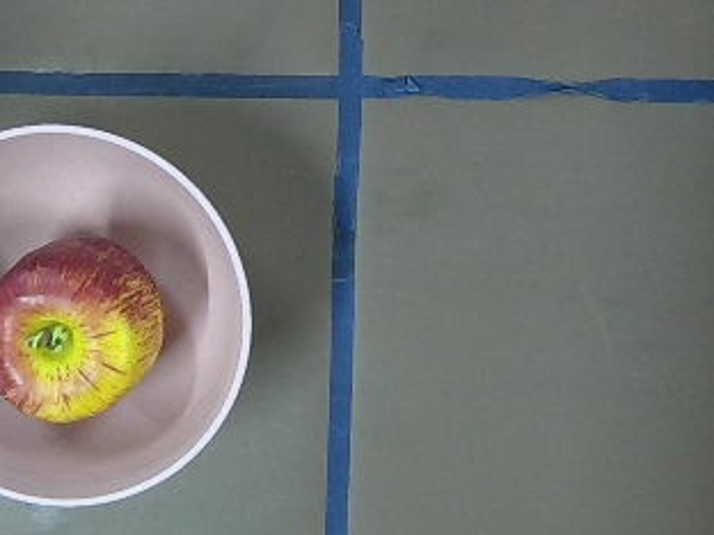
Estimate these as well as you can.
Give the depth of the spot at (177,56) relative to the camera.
45.1 cm.

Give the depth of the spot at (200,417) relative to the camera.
43.7 cm.

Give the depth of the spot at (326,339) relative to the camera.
47.4 cm.

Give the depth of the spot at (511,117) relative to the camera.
45.6 cm.

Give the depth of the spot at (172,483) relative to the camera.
48.6 cm.

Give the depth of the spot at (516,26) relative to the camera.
45.0 cm.

